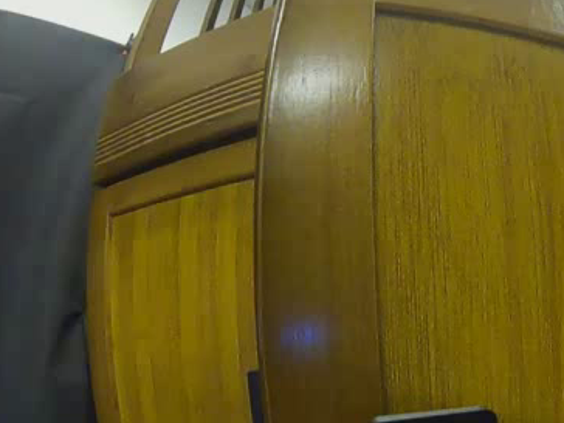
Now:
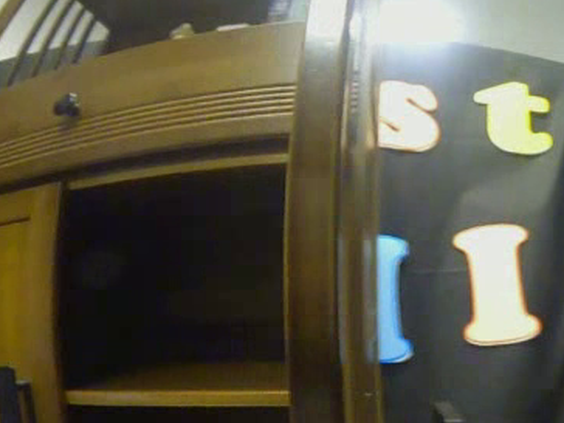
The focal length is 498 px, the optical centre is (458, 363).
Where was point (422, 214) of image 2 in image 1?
out of view
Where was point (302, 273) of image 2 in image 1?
moved
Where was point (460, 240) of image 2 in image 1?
out of view
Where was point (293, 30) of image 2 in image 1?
out of view
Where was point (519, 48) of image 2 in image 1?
out of view
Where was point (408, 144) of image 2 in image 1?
out of view
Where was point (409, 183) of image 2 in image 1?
out of view
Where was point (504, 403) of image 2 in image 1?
out of view
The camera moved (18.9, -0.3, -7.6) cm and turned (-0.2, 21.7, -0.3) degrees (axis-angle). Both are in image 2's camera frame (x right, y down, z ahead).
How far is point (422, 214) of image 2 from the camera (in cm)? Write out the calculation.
Same point in image 1: out of view, so can't triangulate
Estimated depth ≈ 113.5 cm
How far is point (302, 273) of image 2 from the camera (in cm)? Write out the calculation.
Same point in image 1: it moved, so can't triangulate
Estimated depth ≈ 10.2 cm
